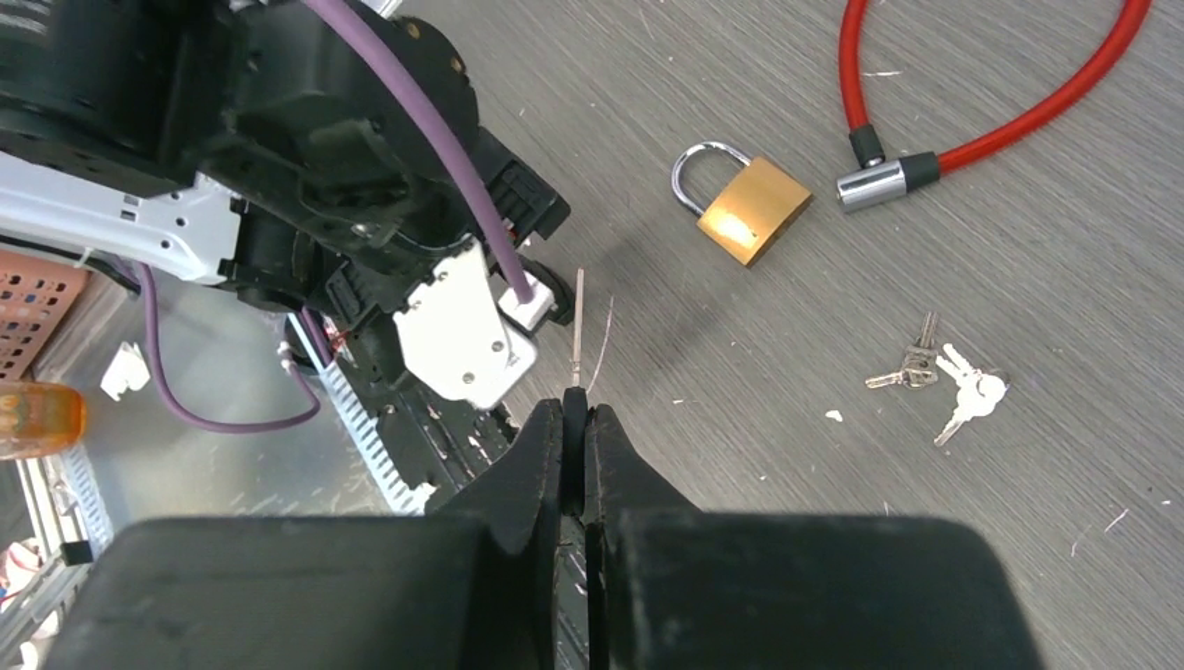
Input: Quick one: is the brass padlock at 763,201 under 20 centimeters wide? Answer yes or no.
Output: yes
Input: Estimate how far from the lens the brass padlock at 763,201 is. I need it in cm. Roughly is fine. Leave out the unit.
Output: 42
